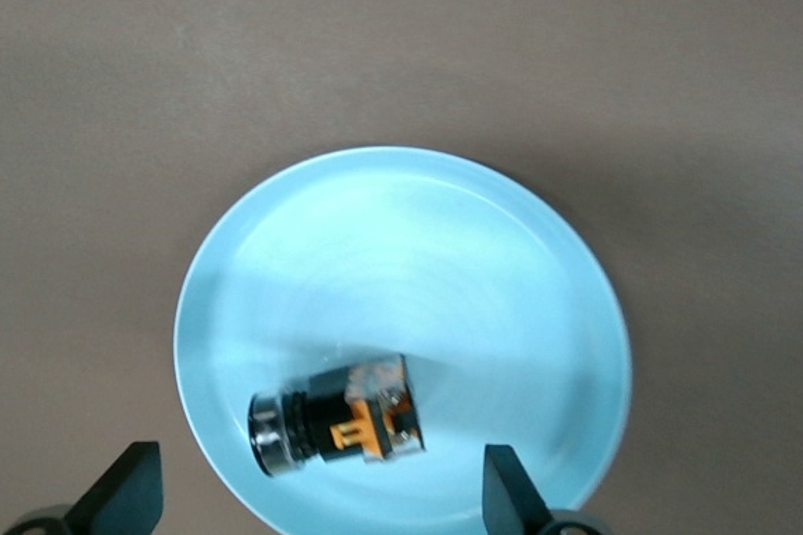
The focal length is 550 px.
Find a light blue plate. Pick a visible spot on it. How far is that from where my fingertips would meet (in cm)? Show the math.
Where the fingertips would meet: at (322, 474), depth: about 16.4 cm
Light blue plate: at (493, 276), depth: about 21.5 cm
Ahead = object depth - fingertip depth = 21.5 - 16.4 = 5.1 cm
Right of the fingertips: about 6.4 cm
Down from the fingertips: about -5.9 cm
Total distance = sqrt(ahead^2 + right^2 + down^2) = sqrt(5.1^2 + 6.4^2 + (-5.9)^2) = 10.1 cm
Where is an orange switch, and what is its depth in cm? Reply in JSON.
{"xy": [338, 430], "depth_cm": 20.8}
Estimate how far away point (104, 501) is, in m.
0.118
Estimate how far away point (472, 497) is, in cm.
23.9
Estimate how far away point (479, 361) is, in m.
0.227
